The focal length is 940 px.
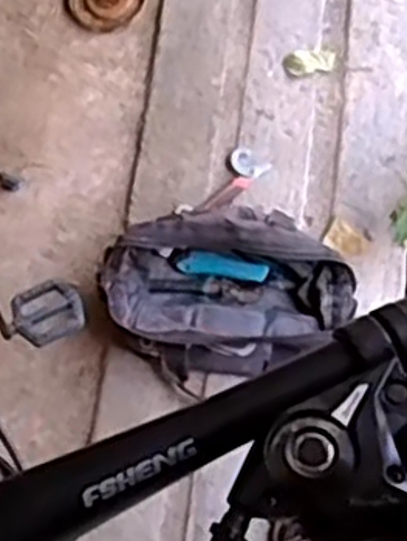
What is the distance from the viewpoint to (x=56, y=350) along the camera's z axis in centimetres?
134.0

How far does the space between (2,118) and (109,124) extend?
17.0cm

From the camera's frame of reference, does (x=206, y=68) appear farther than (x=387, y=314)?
Yes

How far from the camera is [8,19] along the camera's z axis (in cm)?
155.4

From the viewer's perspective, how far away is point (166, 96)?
147.9cm

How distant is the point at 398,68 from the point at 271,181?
0.932ft

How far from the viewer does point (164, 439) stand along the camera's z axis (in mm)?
347

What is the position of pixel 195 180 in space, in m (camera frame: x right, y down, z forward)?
(-0.012, -0.136, 1.416)

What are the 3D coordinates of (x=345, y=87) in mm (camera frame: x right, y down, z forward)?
(209, -269, 1391)

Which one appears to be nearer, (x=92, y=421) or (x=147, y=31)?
(x=92, y=421)

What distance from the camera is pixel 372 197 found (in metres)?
1.36

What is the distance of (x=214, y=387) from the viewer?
1.31 meters

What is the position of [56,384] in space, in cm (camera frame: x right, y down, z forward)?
(-20.9, 16.2, 133.2)

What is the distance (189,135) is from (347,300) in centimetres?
37.6

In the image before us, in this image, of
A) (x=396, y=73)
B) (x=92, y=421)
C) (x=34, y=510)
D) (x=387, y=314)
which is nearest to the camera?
(x=34, y=510)

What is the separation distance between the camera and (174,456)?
0.34m

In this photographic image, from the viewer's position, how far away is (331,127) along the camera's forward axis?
4.554ft

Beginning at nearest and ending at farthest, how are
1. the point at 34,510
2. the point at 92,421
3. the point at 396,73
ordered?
the point at 34,510 < the point at 92,421 < the point at 396,73

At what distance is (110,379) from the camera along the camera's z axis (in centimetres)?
132.1

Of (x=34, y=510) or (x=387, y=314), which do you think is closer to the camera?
(x=34, y=510)

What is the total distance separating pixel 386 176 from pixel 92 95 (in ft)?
1.57

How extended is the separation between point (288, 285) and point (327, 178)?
175mm

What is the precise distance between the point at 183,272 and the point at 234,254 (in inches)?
3.11
